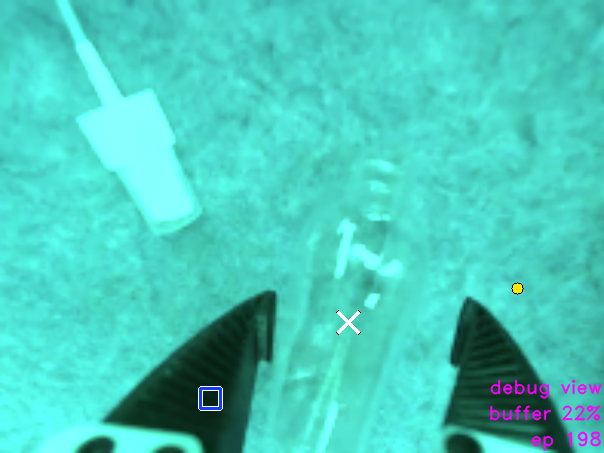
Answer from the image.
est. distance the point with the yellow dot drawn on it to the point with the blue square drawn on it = 4.8 in
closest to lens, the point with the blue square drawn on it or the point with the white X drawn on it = the point with the blue square drawn on it
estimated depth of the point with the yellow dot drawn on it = 6.3 in
